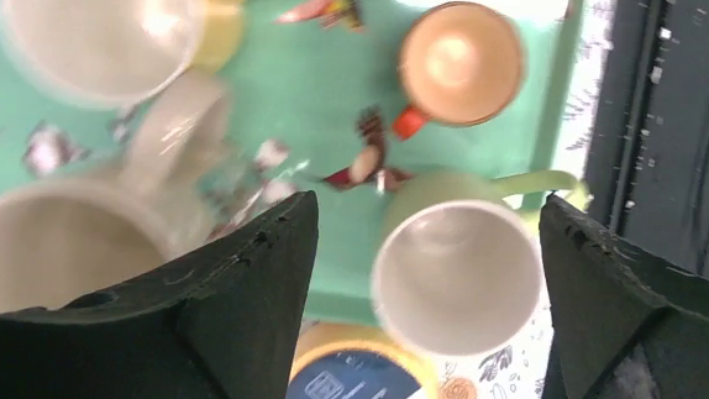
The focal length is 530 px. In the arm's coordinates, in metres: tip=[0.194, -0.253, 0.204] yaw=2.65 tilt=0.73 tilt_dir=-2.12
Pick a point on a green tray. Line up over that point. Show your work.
Green tray: at (315, 84)
Going straight down, the gripper lands at: (416, 136)
Error right in the picture ~ -0.062 m
Error up in the picture ~ 0.026 m
Picture right, in the arm's axes = (cos(yaw), sin(yaw)) = (cos(2.65), sin(2.65)) = (-0.882, 0.472)
Picture up, in the arm's axes = (-sin(yaw), cos(yaw)) = (-0.472, -0.882)
Move = error right * picture right + error up * picture up = -0.062 * (-0.882, 0.472) + 0.026 * (-0.472, -0.882) = (0.042, -0.052) m
Goal = tip + move = (0.194, -0.253) + (0.042, -0.052) = (0.236, -0.305) m
Length of the move = sqrt(0.042**2 + (-0.052)**2) = 0.067 m
Lined up to begin with (within 0.02 m)? 0.067 >= 0.02, so no
